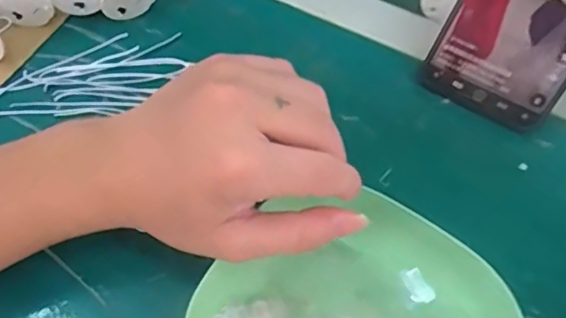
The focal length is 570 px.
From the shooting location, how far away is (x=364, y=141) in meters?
0.361

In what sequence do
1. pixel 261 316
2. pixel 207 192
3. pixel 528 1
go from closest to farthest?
pixel 207 192 → pixel 261 316 → pixel 528 1

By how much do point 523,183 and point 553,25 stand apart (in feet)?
0.308

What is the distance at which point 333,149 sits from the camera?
26.7cm

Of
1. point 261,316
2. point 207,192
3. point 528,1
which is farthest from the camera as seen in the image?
point 528,1

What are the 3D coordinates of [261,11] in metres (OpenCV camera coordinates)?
(-0.015, -0.104, 0.399)

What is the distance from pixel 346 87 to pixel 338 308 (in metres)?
0.142

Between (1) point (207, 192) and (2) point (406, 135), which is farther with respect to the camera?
(2) point (406, 135)

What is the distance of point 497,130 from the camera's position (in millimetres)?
378

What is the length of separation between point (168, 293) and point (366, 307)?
0.104 meters

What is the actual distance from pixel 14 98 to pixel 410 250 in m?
0.253

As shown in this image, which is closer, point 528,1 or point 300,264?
point 300,264

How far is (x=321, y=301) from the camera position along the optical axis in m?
0.310

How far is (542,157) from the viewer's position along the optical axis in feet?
1.225

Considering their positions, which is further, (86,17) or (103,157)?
(86,17)

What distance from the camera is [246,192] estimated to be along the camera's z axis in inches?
9.30

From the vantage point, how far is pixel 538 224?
35.7cm

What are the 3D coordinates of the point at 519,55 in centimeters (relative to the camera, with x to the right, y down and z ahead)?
(14.0, -6.3, 36.4)

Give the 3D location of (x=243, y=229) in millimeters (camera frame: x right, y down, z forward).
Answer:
(-18, 31, 259)

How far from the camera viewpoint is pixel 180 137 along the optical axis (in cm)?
22.9

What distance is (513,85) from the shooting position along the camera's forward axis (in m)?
0.370

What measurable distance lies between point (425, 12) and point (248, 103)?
0.248m

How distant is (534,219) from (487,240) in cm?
3.2
